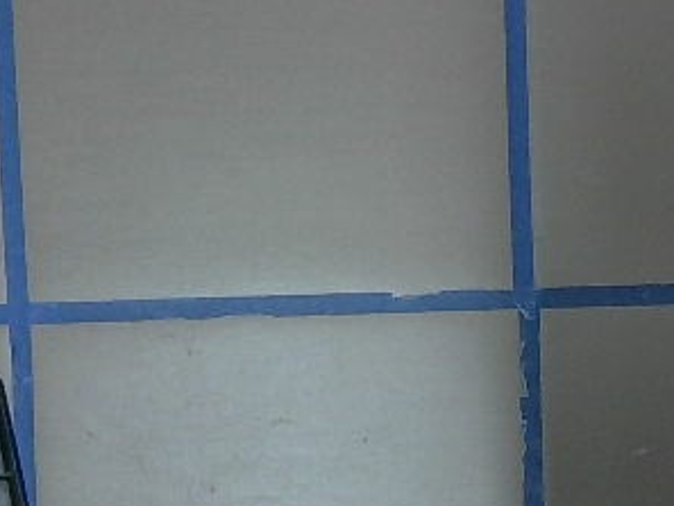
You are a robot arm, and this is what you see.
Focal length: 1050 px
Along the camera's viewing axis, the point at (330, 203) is 0.50 m out.
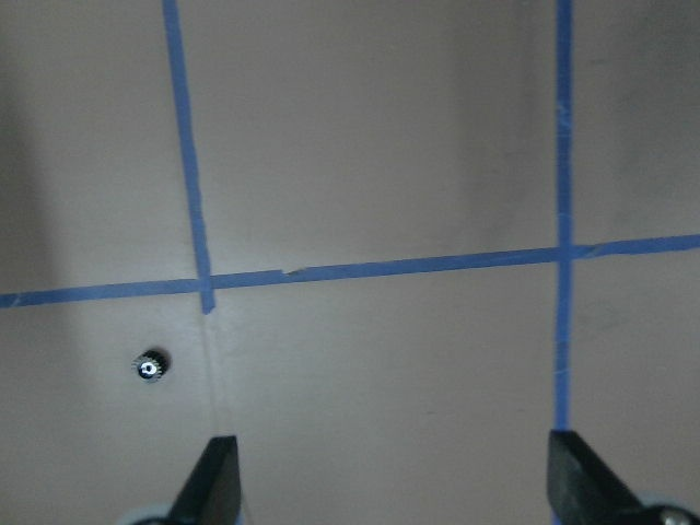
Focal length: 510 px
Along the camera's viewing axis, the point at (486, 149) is 0.33 m out.
